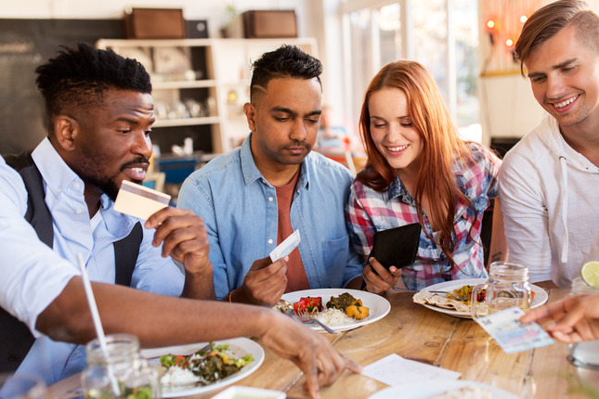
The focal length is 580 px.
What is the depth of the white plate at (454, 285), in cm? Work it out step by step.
Edge pixels: (419, 303), (545, 303)
Actual size: about 35.4 cm
Size in pixels = 545 - 419 = 126 px
Depth = focal length * actual size / size in pixels = 580 * 35.4 / 126 = 163.0 cm
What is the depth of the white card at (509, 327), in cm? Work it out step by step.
Edge pixels: (475, 320), (553, 342)
Actual size: about 15.9 cm
Size in pixels = sqrt((553 - 475)^2 + (342 - 320)^2) = 81 px
Depth = focal length * actual size / size in pixels = 580 * 15.9 / 81 = 113.9 cm
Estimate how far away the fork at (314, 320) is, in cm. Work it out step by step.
Edge pixels: (294, 314), (333, 330)
Actual size: about 11.7 cm
Size in pixels = sqrt((333 - 294)^2 + (330 - 314)^2) = 42 px
Depth = focal length * actual size / size in pixels = 580 * 11.7 / 42 = 161.6 cm
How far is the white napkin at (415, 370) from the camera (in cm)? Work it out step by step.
Edge pixels: (361, 371), (460, 376)
Actual size: about 21.1 cm
Size in pixels = sqrt((460 - 361)^2 + (376 - 371)^2) = 99 px
Depth = focal length * actual size / size in pixels = 580 * 21.1 / 99 = 123.6 cm
